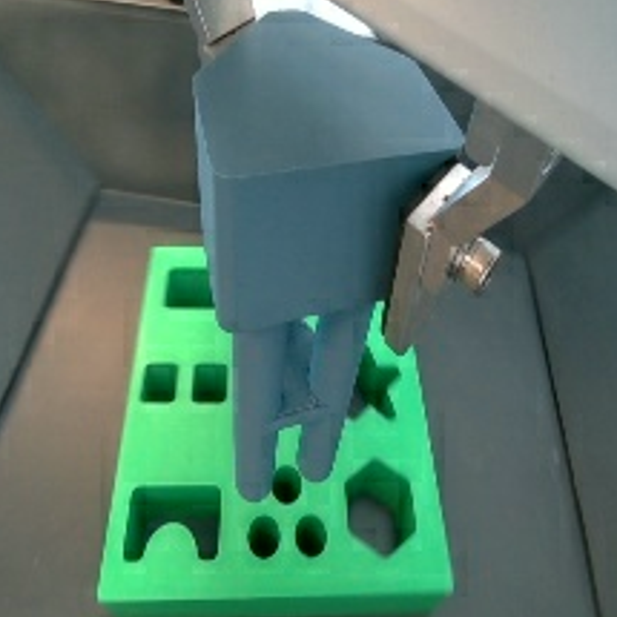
Query: The spot at pixel (334,133) — depth, in centimetres? Roughly is fine. Answer in JSON.
Result: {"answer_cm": 12}
Query: Does the camera see the spot at pixel (101,38) at a greater distance than the spot at pixel (305,595)? Answer in JSON.
Result: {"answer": true}
Query: Work out how far the spot at pixel (460,374) is from the camera's viewpoint. (in centimetres) Roughly is fine. Answer in JSON.
Result: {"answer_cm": 43}
Query: farther from camera: the spot at pixel (113,549) or the spot at pixel (437,222)? Answer in JSON.
Result: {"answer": "spot at pixel (113,549)"}
Query: Range to the spot at pixel (322,377), in centimetres? Roughly is fine. Answer in JSON.
Result: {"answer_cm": 18}
Query: Between the spot at pixel (437,222) and the spot at pixel (322,377), how far is it, in centimetres? Roughly is fine. Answer in JSON.
Result: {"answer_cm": 8}
Query: What's the straight distance from the spot at pixel (101,38) over to the spot at pixel (305,595), in centimetres? Roughly is fine. Answer in JSON.
Result: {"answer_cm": 42}
